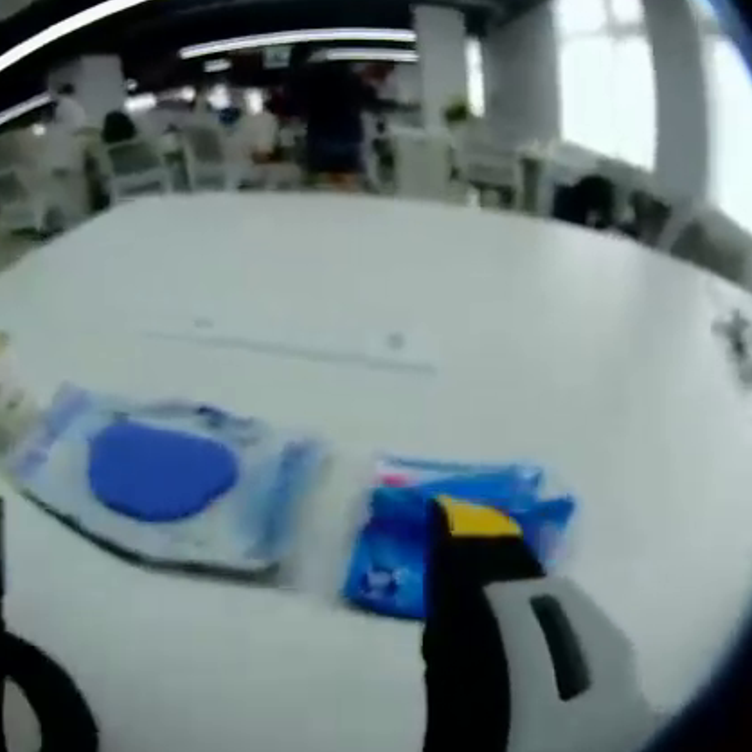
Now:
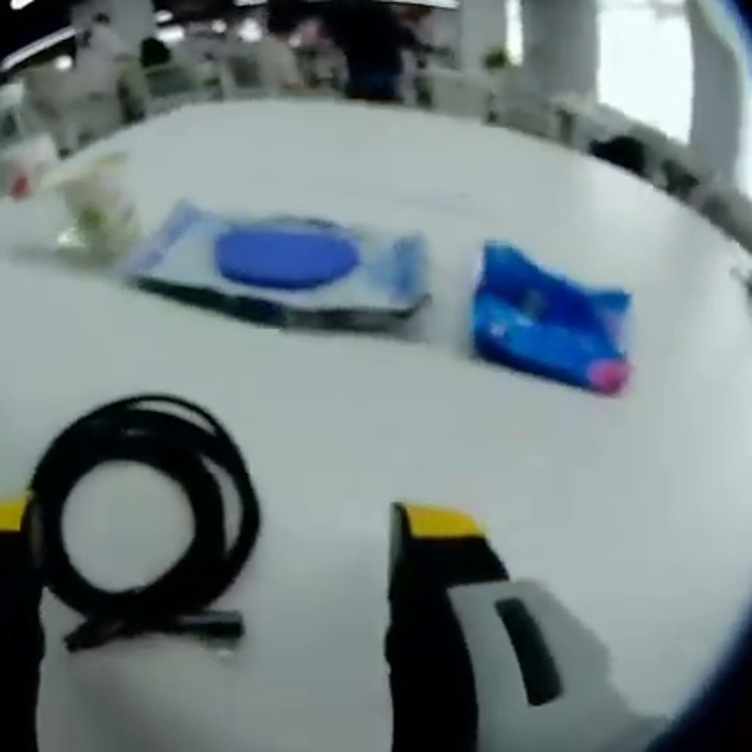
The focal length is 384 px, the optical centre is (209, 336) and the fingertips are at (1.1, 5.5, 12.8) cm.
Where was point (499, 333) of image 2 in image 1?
[380, 586]
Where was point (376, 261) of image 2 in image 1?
[258, 475]
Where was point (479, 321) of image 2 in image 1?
[359, 570]
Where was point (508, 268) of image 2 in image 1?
[402, 504]
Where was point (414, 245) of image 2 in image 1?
[305, 451]
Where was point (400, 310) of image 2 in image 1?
[259, 567]
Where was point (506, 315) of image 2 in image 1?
[393, 561]
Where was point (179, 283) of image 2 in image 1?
[47, 504]
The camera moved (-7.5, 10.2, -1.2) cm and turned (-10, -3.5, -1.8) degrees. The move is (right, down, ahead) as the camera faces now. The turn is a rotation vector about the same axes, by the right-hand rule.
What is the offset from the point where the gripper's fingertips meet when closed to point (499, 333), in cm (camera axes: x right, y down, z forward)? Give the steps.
In image 1: (380, 586)
Lens distortion: too large to triangulate
Depth ≈ 17.3 cm
Right of the camera ≈ 16.5 cm
Down from the camera ≈ -0.1 cm
From the fingertips = (right, down, depth) - fingertips = (16.5, -0.1, 17.3) - (1.1, 5.5, 12.8) = (15.4, -5.6, 4.5) cm
Would the fingertips close on that exact spot? no
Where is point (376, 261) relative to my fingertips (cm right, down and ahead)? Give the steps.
In image 1: (258, 475)
Lens distortion: too large to triangulate
Depth ≈ 24.4 cm
Right of the camera ≈ 11.6 cm
Down from the camera ≈ -5.2 cm
From the fingertips = (right, down, depth) - fingertips = (11.6, -5.2, 24.4) - (1.1, 5.5, 12.8) = (10.5, -10.7, 11.6) cm
Would the fingertips close on that exact spot? no
